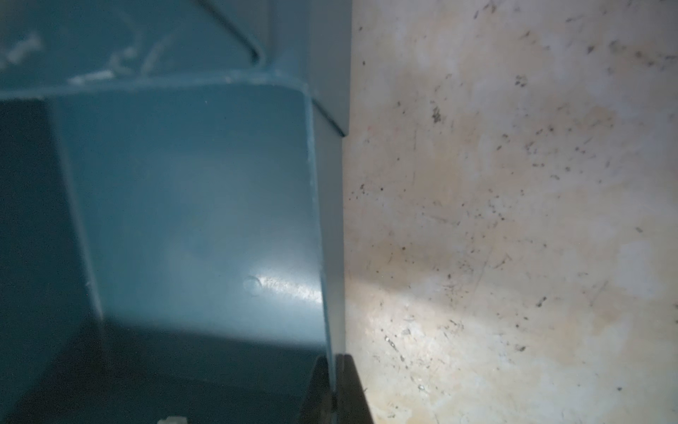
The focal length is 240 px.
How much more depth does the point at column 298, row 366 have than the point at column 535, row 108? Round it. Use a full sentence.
The distance from the camera to the point at column 298, row 366 minus the distance to the point at column 535, row 108 comes out to 4cm.

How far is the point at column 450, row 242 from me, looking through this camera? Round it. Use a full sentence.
Along the camera's viewing axis, the point at column 450, row 242 is 12cm out.

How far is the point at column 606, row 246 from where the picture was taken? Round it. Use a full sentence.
From the viewpoint of this photo, the point at column 606, row 246 is 10cm away.

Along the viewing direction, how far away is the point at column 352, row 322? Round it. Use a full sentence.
The depth of the point at column 352, row 322 is 14cm.

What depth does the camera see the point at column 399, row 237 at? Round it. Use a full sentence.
The depth of the point at column 399, row 237 is 12cm.

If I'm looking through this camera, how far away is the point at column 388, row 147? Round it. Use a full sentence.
Along the camera's viewing axis, the point at column 388, row 147 is 12cm out.

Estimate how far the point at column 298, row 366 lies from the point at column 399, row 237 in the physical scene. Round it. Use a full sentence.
The real-world distance between the point at column 399, row 237 and the point at column 298, row 366 is approximately 9cm.

